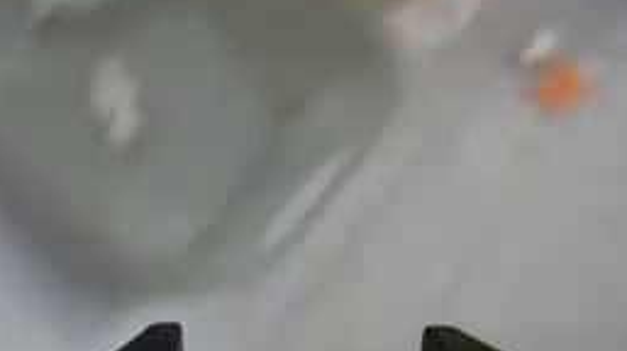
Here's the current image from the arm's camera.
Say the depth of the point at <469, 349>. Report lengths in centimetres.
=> The depth is 9.8 cm.
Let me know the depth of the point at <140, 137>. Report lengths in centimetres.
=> I'd estimate 33.4 cm.
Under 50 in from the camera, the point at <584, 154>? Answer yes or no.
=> yes
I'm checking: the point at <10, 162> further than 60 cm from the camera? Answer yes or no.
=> no
